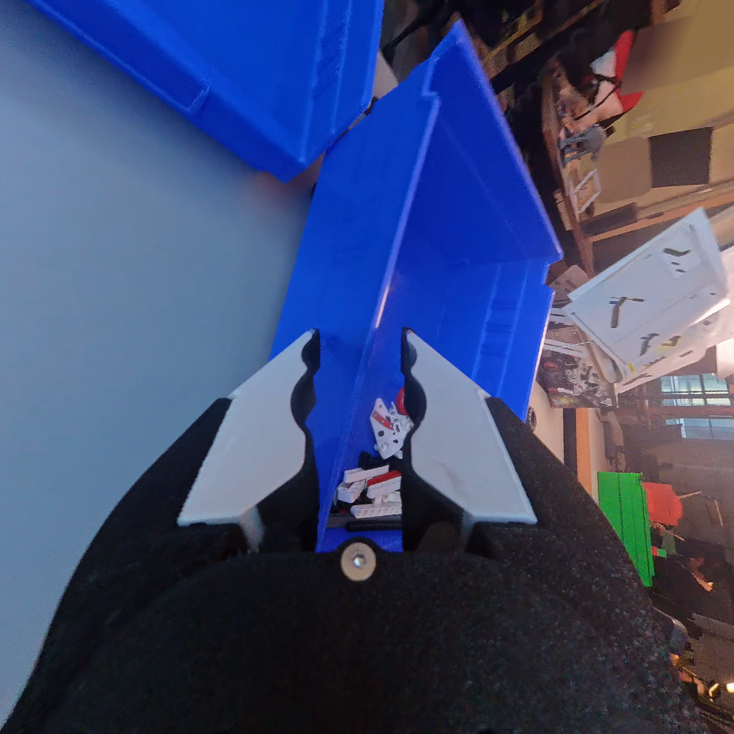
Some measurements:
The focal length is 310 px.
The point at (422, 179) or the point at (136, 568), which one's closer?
point at (136, 568)
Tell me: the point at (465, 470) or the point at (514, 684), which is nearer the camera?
point at (514, 684)
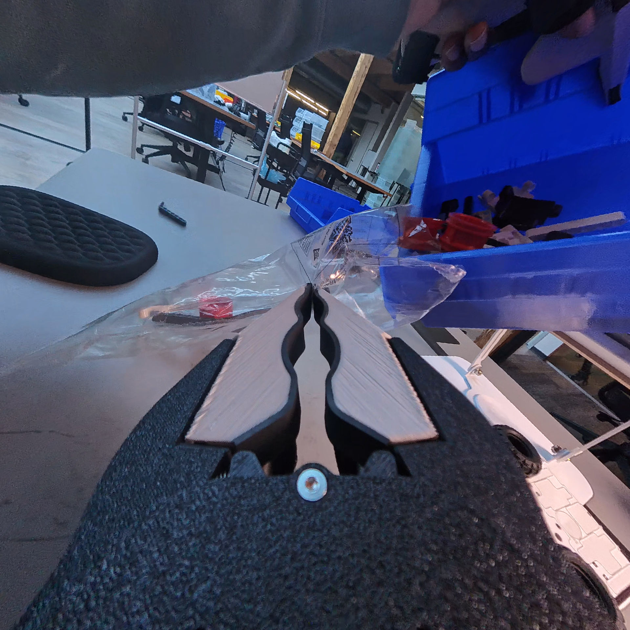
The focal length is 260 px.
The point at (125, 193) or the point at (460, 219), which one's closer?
point at (460, 219)
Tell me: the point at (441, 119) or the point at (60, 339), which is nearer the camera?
point at (60, 339)
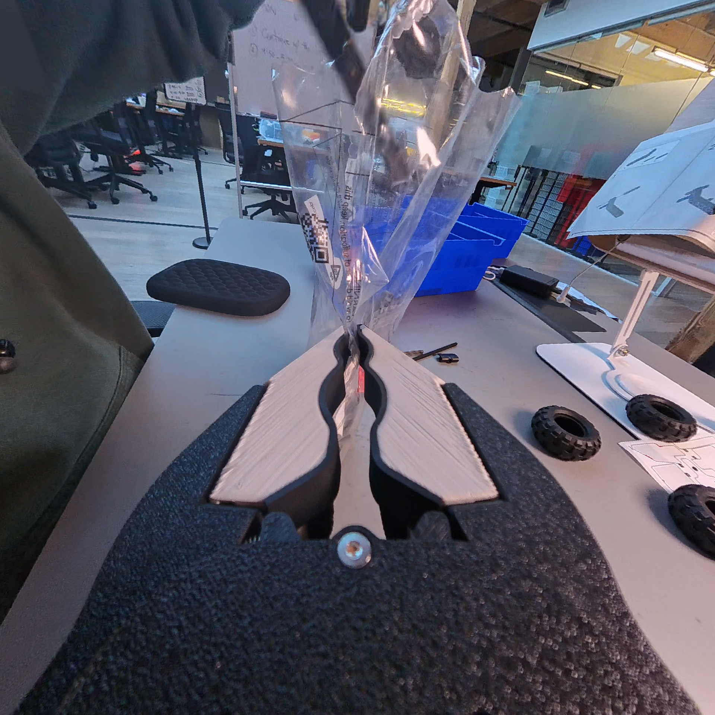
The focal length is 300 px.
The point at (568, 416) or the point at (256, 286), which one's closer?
point at (568, 416)
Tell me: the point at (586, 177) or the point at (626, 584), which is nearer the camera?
point at (626, 584)
